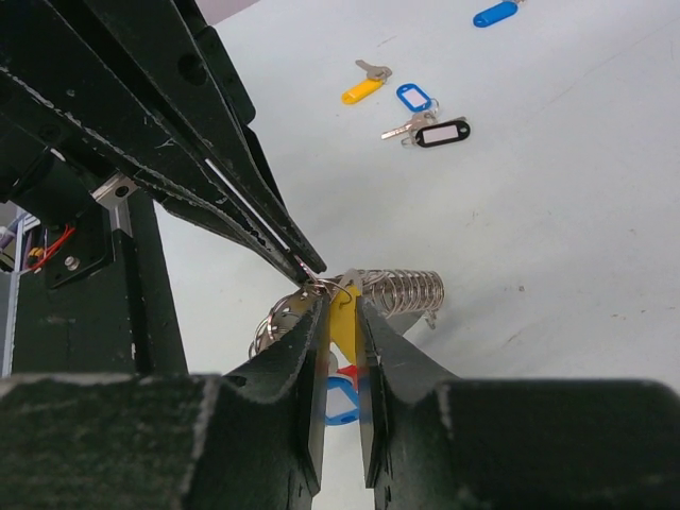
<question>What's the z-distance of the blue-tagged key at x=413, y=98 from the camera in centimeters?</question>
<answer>40.9 centimetres from the camera.</answer>
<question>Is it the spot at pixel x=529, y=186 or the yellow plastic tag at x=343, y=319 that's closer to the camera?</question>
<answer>Looks like the yellow plastic tag at x=343, y=319.</answer>
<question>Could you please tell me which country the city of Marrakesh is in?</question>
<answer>Morocco</answer>
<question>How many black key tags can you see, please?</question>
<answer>Just one</answer>
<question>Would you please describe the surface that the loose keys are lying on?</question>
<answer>They are lying on a plain, pale surface with a few small marks.</answer>
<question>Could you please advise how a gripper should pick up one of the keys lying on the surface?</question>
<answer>Grip it gently by its plastic tag, which is easier to hold than the thin metal.</answer>
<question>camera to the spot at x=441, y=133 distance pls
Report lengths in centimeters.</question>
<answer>The spot at x=441, y=133 sits about 37.3 centimetres away.</answer>
